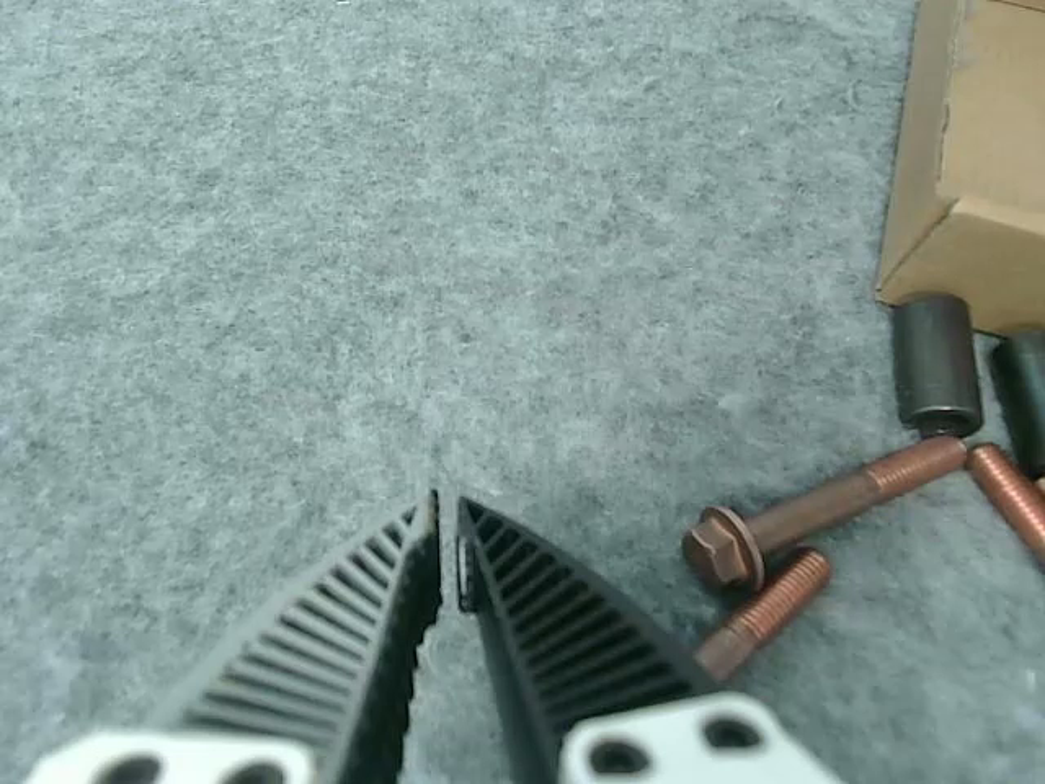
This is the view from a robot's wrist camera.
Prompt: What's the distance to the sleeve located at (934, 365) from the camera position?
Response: 169 mm

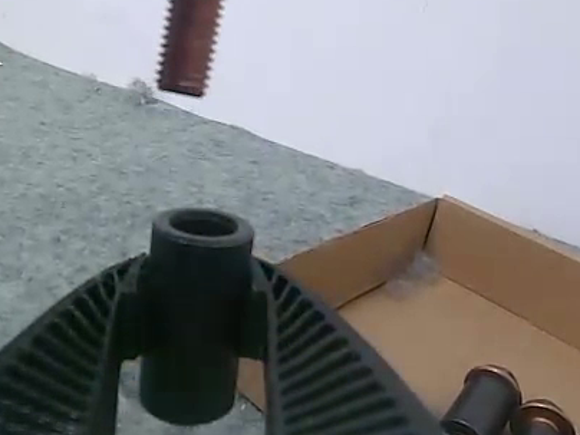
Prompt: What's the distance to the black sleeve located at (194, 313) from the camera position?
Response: 114 mm

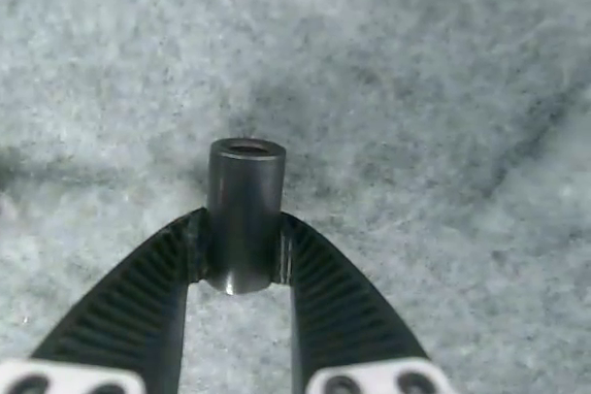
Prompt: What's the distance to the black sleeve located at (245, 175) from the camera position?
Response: 107 mm

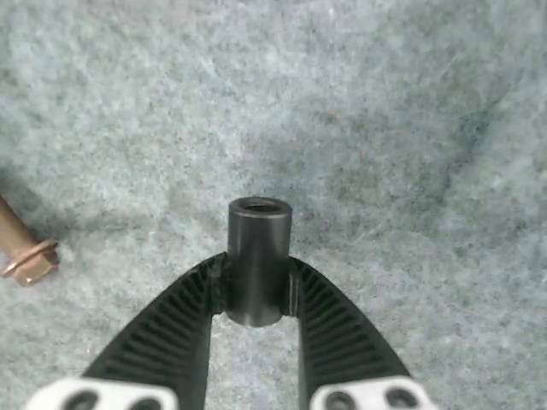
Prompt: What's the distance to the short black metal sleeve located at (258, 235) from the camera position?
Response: 109 mm

